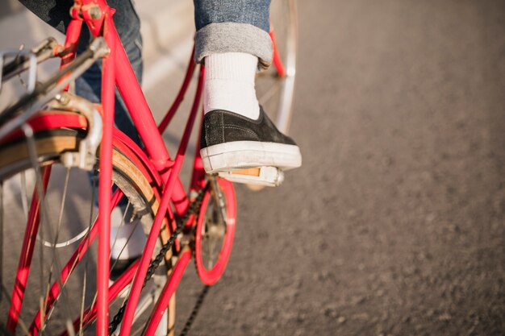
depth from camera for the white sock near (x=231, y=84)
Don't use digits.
forty-seven inches
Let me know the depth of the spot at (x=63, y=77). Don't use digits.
thirty-nine inches
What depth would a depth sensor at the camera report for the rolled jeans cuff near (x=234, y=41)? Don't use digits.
forty-seven inches
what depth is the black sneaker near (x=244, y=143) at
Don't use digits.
forty-eight inches
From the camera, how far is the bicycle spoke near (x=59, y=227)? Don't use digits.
forty-four inches
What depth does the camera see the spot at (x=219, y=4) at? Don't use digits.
forty-seven inches
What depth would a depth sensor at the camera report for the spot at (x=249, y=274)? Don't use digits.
sixty-five inches
